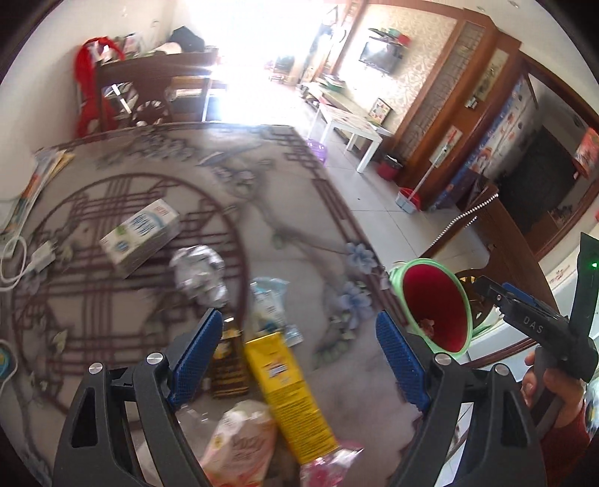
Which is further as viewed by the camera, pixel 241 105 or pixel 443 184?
pixel 241 105

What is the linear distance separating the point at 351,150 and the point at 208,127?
91.92 inches

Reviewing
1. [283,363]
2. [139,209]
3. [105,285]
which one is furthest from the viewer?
[139,209]

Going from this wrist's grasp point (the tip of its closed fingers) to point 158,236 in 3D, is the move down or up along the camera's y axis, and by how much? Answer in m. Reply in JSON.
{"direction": "up", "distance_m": 0.055}

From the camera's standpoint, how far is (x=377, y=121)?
245.6cm

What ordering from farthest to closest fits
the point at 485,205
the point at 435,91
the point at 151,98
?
1. the point at 435,91
2. the point at 151,98
3. the point at 485,205

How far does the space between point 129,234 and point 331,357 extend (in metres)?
0.307

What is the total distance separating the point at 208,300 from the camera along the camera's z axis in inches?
9.93

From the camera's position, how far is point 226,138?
0.504m

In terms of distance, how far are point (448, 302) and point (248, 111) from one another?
286.0 centimetres

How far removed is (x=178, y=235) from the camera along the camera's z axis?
307mm

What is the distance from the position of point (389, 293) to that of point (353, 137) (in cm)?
249.8

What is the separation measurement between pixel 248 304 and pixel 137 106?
0.734 metres

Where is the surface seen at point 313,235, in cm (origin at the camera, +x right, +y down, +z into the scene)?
(2.4, -2.9, 39.1)

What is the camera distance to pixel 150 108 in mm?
517

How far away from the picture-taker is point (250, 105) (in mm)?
2551

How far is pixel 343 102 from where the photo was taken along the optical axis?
2.651 m

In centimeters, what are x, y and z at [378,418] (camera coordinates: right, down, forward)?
(10.4, 21.9, 23.3)

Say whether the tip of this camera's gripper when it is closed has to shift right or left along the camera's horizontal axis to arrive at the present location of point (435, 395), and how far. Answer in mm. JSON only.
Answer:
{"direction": "right", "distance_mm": 43}

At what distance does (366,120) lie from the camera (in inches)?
87.01

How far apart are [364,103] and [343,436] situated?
3452 millimetres

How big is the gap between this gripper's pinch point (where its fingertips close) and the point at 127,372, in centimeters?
9.6

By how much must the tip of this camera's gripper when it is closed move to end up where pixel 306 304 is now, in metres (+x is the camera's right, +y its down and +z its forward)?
(0.009, 0.035, 0.178)

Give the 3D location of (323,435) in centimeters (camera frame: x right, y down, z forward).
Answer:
(2.1, 16.3, 15.7)

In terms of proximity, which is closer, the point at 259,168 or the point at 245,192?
the point at 245,192

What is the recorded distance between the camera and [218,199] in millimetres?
373
